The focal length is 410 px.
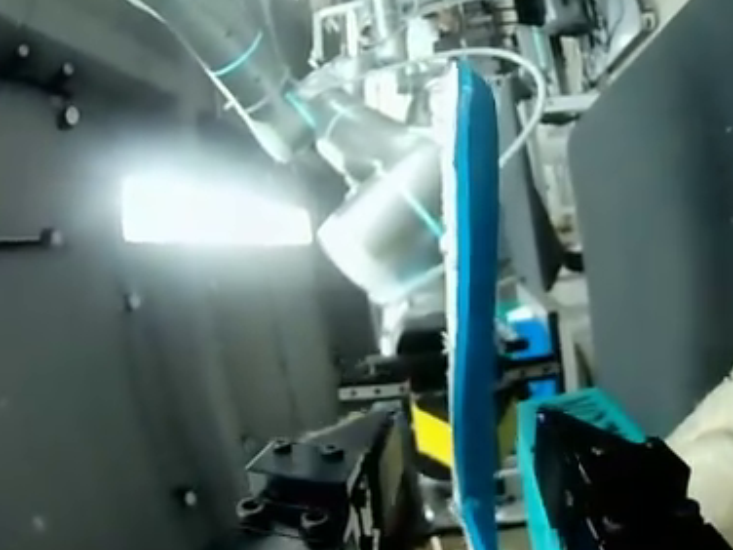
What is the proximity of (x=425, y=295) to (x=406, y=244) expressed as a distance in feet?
0.207

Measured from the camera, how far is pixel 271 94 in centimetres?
59.7

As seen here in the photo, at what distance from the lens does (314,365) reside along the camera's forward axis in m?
5.178

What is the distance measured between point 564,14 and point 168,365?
11.336ft

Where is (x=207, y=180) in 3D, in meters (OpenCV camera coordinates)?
(-1.412, -0.788, 3.340)

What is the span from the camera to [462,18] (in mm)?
3506

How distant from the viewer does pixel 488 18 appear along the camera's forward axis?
11.204 ft

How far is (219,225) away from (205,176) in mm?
929

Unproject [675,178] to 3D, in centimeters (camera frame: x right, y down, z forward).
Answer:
(25.2, -8.2, 26.6)

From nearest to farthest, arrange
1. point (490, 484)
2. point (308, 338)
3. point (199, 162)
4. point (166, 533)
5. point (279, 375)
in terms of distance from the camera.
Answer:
1. point (490, 484)
2. point (166, 533)
3. point (199, 162)
4. point (279, 375)
5. point (308, 338)

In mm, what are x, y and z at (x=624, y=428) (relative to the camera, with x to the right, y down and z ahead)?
(327, 208, 436)

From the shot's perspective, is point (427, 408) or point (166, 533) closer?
point (427, 408)

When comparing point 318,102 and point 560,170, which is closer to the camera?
point 318,102

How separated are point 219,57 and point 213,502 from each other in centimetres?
349.6

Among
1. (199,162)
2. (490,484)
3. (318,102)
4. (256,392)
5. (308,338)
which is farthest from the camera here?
(308,338)

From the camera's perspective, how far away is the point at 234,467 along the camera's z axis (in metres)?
3.358

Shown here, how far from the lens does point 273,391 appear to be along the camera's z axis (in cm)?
422.5

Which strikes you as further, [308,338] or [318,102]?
[308,338]

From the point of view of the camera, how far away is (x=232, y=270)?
12.421 ft

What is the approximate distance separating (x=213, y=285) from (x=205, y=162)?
1.044 meters

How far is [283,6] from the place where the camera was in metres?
4.115

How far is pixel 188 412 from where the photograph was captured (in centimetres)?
295.8

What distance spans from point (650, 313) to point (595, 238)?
0.196 metres
